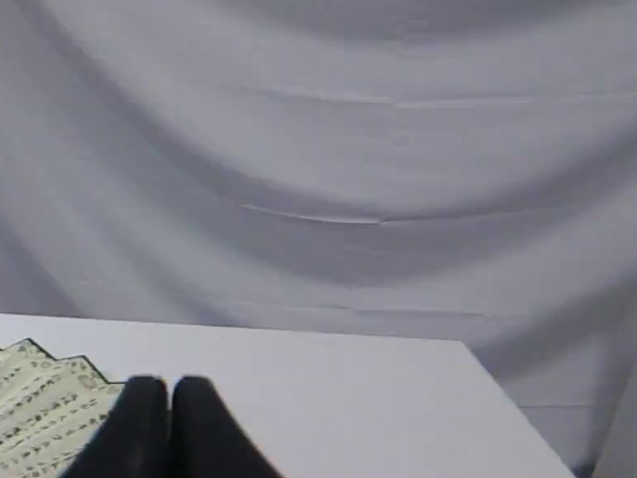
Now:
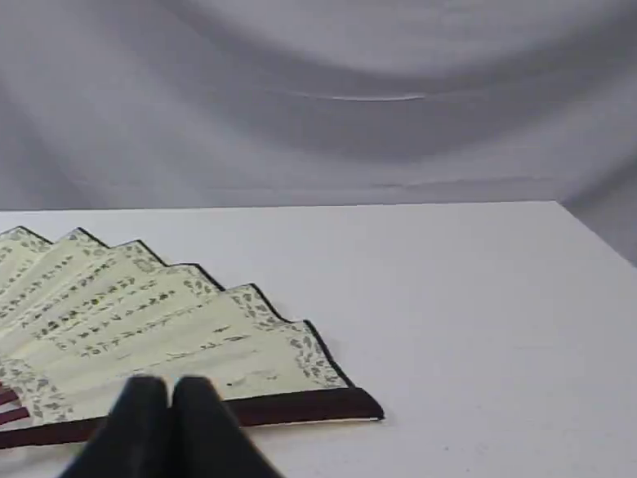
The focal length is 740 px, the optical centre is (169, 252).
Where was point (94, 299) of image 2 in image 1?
[38, 415]
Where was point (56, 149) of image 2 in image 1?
[10, 232]
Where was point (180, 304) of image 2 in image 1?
hidden
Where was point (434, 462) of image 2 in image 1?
out of view
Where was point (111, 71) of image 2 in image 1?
[70, 165]
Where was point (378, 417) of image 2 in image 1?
out of view
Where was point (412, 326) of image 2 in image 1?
[323, 464]
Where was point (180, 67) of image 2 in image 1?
[135, 168]
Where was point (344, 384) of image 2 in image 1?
out of view
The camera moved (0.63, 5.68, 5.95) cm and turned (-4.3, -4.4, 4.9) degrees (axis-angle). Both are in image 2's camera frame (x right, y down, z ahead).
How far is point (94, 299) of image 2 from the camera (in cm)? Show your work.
Match in image 1: (38, 415)
Lens distortion: small
Corrected for the turn = (38, 415) rotated by (4.3, 4.4, -4.9) degrees = (109, 364)
Disparity in y = 364 - 299 = 65 px
Pixels from centre = 364 - 252 = 112 px
Depth = (focal length · move down - pixels from centre · move ahead) / disparity = (740 · 5.68 - 112 · 5.95) / 65 = (4203.2 - 666.4) / 65 = 3536.8 / 65 = 54.4 cm
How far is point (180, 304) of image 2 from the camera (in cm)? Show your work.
Match in image 1: hidden, so can't triangulate
Depth ≈ 53.2 cm
